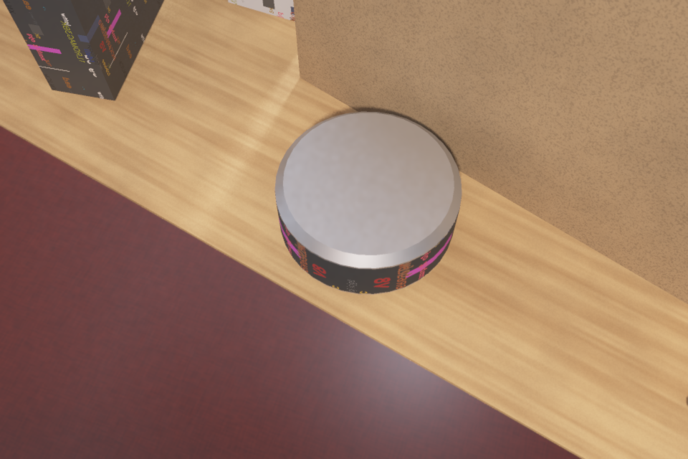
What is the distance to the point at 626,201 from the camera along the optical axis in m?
0.297

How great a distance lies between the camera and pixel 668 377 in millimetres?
303

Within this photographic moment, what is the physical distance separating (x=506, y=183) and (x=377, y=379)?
963 millimetres

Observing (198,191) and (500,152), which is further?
(198,191)

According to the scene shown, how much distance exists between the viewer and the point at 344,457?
1190 millimetres

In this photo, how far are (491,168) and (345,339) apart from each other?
3.237ft

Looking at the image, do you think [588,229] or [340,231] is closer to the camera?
[340,231]

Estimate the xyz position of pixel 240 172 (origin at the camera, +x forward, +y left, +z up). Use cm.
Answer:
(35.8, 5.3, 2.9)

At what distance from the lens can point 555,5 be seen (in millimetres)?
247

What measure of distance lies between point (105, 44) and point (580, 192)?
24.7 cm

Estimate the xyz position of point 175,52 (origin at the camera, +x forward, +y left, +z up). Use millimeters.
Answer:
(400, 97, 101)

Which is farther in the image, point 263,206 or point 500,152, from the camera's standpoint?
point 263,206

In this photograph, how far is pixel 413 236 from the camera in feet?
0.981

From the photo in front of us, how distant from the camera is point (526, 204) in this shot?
1.125 ft

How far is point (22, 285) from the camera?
4.444 ft

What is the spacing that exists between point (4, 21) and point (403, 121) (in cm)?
25.5

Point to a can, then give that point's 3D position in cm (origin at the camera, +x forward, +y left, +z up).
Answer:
(368, 201), at (30.8, -1.1, 1.2)

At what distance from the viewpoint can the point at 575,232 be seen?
0.335 metres
